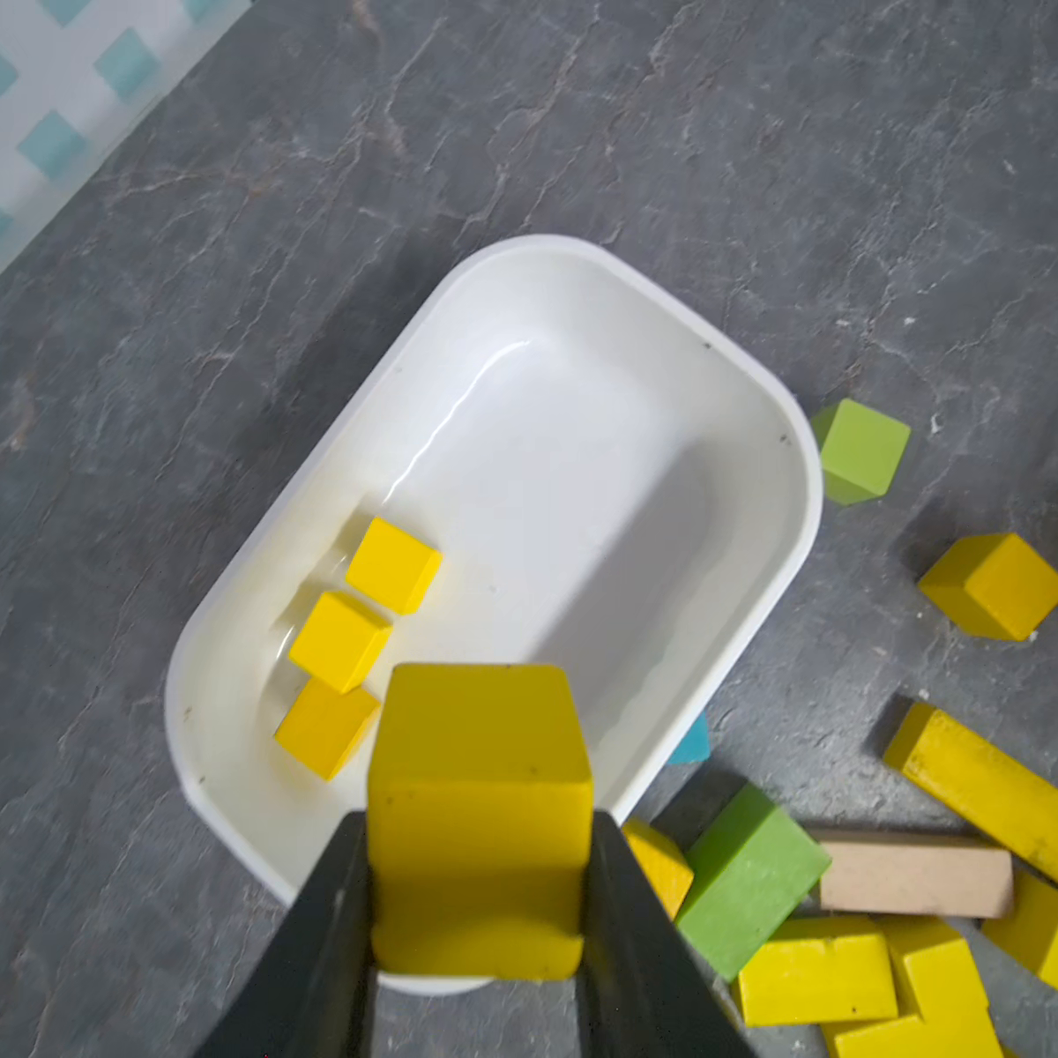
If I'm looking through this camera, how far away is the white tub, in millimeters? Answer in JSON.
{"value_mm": 207}

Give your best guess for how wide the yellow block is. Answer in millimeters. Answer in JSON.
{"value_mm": 29}

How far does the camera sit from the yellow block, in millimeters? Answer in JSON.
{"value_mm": 77}

